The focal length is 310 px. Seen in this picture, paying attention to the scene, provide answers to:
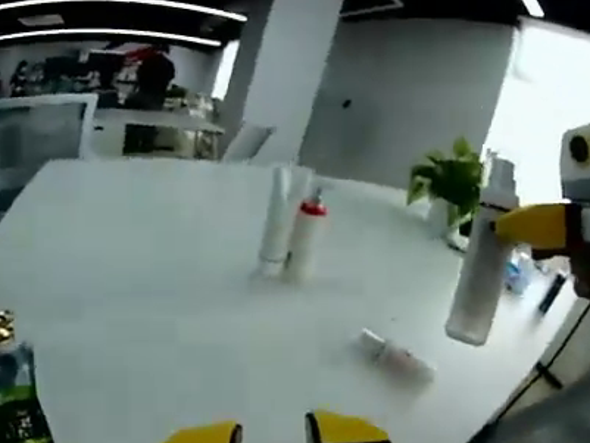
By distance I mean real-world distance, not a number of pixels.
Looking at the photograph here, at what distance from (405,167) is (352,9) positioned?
88.91 inches

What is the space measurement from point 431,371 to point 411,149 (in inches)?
109.24

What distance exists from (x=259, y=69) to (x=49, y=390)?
2915mm

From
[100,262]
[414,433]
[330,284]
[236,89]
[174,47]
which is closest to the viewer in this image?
[414,433]

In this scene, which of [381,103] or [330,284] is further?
[381,103]

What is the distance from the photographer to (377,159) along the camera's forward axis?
3.10 m

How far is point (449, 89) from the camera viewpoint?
96.13 inches

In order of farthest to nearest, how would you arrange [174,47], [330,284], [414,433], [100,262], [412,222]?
[174,47] → [412,222] → [330,284] → [100,262] → [414,433]

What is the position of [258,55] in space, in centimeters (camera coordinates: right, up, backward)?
(-30.8, 154.7, -257.8)

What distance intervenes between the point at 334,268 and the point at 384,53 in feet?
10.65

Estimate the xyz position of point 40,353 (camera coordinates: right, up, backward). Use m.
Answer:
(-0.269, -0.127, -0.225)

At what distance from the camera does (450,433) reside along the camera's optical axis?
269 millimetres

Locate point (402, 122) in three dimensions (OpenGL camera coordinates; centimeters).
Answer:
(105.3, 99.9, -286.3)

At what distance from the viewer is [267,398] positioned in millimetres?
275

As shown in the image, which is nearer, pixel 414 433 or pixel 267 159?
pixel 414 433

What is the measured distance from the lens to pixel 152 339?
0.30m

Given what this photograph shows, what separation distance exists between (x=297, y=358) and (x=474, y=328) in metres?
0.24

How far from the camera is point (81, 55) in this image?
3.80m

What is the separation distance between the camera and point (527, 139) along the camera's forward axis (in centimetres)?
191.2

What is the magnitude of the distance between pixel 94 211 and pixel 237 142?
1.33 m

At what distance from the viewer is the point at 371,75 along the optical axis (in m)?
3.14

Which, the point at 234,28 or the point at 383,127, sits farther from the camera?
the point at 234,28

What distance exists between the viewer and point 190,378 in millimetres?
271
